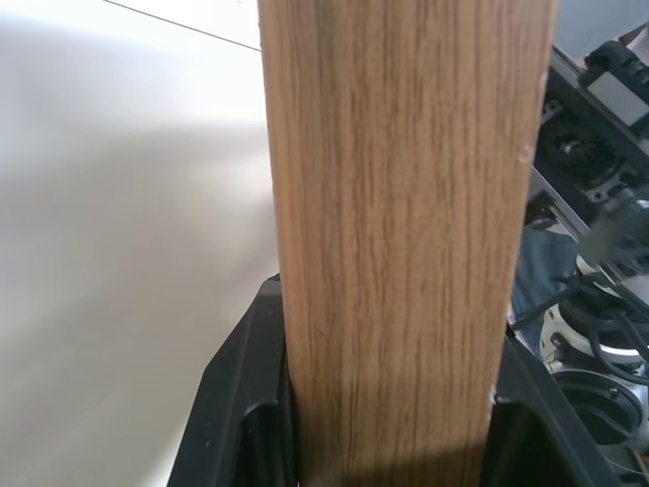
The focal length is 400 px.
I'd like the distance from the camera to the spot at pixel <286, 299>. Approximately 6.0 cm.
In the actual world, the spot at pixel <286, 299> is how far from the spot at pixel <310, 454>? Approximately 2.6 cm.
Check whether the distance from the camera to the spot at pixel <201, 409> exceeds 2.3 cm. Yes.
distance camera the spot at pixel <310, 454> Approximately 6.3 cm.
